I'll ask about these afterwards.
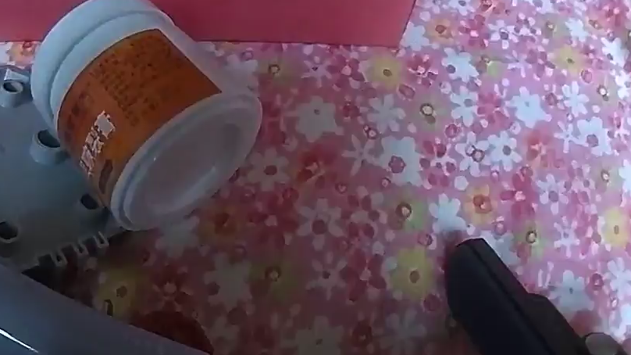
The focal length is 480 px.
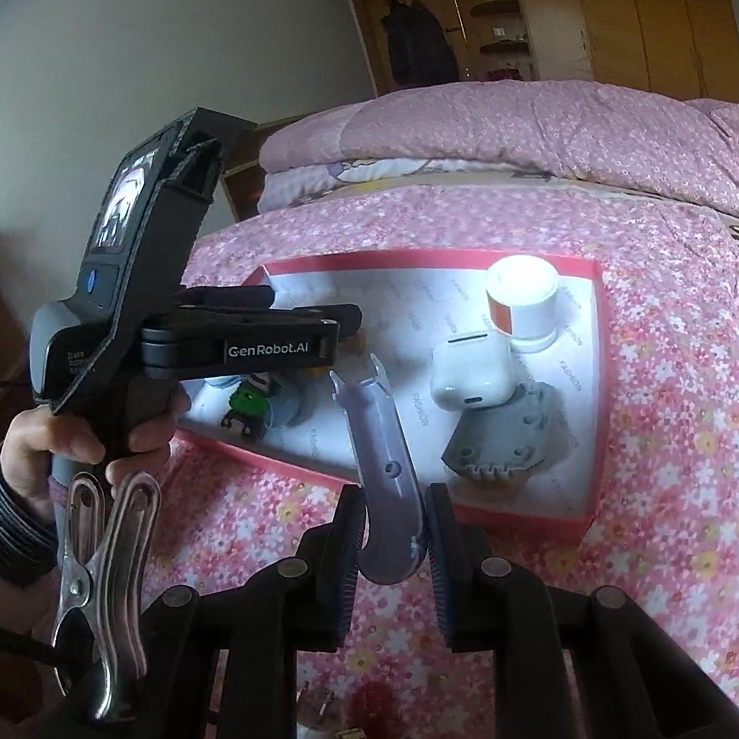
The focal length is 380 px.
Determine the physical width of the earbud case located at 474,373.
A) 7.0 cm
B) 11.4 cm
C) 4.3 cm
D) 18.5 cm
C
